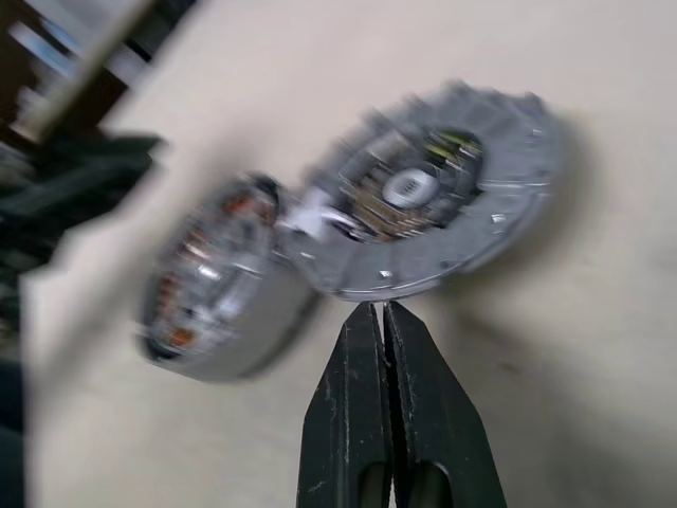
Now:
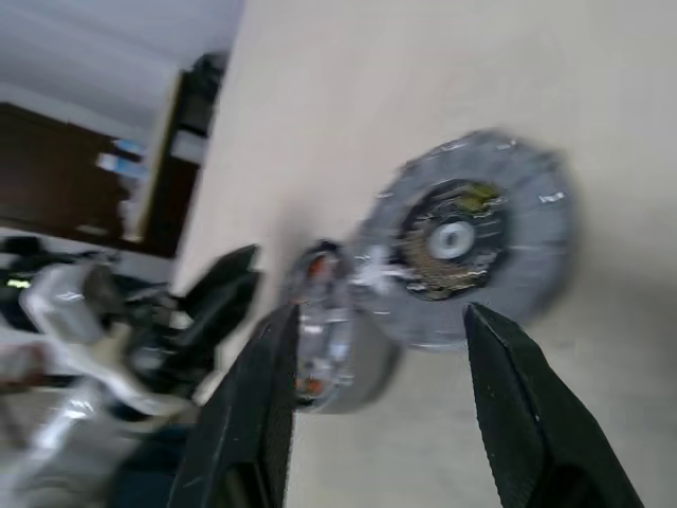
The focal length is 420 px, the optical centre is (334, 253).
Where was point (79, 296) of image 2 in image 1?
out of view
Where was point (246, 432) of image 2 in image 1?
on the gripper
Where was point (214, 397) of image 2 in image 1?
on the gripper
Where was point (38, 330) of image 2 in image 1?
out of view
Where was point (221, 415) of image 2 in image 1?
on the gripper
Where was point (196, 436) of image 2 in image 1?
on the gripper
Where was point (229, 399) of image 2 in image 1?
on the gripper
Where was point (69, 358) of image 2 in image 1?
out of view
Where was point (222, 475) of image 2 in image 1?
on the gripper
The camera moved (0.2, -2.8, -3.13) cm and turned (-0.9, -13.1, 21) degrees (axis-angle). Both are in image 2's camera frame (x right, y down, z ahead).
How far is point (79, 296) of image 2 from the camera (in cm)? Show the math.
Same point in image 1: out of view, so can't triangulate
Depth ≈ 22.5 cm
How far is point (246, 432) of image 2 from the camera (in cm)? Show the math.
Same point in image 1: it moves with the camera, so can't triangulate
Depth ≈ 6.2 cm
